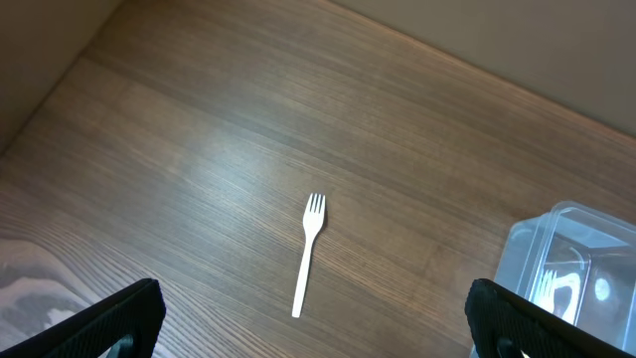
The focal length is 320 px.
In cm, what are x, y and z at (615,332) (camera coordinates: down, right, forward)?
(19.9, 38.7, 41.7)

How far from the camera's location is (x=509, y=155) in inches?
18.80

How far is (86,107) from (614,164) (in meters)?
0.811

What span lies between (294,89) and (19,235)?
453 mm

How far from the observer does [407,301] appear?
0.430m

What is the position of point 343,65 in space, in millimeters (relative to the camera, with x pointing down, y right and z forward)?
(-184, 40, 518)

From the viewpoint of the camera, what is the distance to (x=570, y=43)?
40.5 cm

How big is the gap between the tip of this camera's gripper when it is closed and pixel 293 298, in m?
0.362

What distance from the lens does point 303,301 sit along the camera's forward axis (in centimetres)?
43.1

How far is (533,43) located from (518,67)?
5.0 centimetres

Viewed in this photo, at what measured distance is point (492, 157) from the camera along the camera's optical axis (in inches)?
18.80

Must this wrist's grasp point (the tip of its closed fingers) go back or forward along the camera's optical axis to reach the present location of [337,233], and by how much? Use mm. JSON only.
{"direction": "forward", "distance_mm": 358}

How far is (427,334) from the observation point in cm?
42.0

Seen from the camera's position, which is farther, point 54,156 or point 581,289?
point 54,156

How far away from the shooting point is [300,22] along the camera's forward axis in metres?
0.539

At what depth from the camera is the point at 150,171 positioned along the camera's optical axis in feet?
1.570

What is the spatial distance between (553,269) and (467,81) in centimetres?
30.1

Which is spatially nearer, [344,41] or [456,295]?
[456,295]

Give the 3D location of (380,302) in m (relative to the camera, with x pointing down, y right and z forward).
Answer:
(0.165, 0.083, 0.430)

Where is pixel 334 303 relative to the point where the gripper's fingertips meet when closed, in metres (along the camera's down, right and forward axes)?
(0.132, 0.022, 0.335)

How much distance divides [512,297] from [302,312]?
0.387m

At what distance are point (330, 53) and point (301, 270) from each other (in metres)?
0.343

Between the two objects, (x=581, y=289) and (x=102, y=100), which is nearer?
(x=581, y=289)

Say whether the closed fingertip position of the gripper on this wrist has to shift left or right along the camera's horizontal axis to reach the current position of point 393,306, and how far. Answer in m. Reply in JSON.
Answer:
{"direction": "right", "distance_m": 0.101}

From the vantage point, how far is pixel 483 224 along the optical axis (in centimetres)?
45.4
